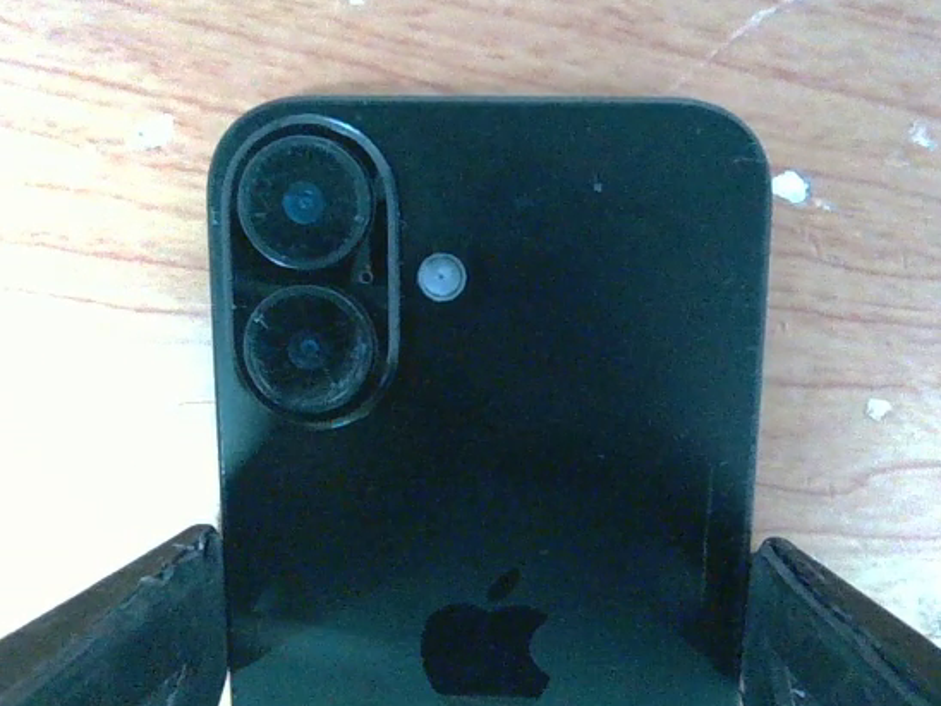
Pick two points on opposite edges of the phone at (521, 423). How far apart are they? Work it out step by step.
Physical size: about 7.0 cm
Endpoints: (218, 423), (756, 423)
Size in pixels = 756 - 218 = 538 px
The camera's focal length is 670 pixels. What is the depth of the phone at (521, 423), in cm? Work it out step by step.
Distance = focal length * physical size / size in pixels = 670 * 7.0 / 538 = 8.7 cm
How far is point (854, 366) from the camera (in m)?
0.09
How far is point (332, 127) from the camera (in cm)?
8.1
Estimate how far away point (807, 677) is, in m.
0.07
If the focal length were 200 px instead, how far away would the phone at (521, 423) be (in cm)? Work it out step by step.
Distance = focal length * physical size / size in pixels = 200 * 7.0 / 538 = 2.6 cm
